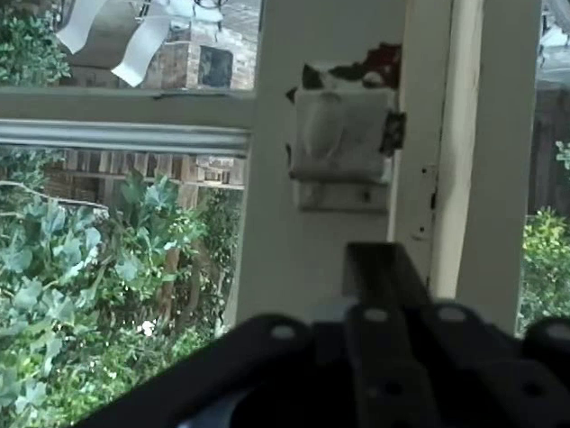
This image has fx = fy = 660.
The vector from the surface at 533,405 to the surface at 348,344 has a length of 3 centimeters.
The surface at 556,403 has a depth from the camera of 10 centimeters.
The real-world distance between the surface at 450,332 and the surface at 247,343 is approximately 4 centimeters.
